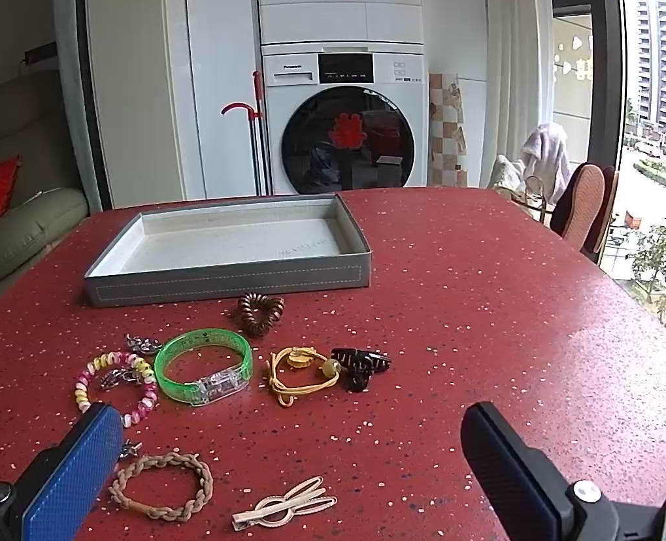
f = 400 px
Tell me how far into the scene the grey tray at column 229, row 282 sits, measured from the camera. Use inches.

14.7

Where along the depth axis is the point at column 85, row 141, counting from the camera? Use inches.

42.4

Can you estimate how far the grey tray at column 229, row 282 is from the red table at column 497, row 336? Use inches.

9.8

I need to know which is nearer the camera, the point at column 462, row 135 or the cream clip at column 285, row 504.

cream clip at column 285, row 504

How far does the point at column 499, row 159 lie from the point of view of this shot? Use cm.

108.4

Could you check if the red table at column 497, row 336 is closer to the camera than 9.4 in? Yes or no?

No.

